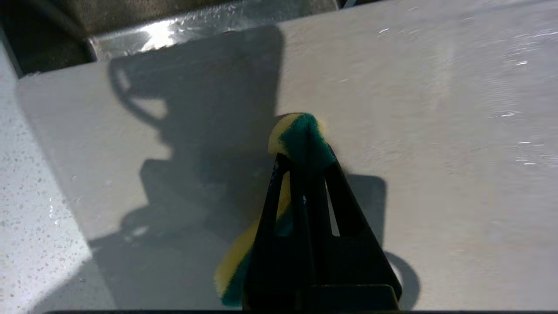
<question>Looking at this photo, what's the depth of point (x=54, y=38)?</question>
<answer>377 mm.</answer>
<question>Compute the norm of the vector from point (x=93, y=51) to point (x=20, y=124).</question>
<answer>218 mm.</answer>
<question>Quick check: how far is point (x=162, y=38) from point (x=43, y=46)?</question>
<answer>171 mm.</answer>
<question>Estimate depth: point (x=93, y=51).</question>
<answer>456 mm.</answer>
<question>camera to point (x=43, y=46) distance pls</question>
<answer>347 mm.</answer>
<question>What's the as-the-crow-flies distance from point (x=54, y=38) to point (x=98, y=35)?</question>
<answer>82 mm.</answer>
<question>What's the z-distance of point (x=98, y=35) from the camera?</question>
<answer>449 mm.</answer>
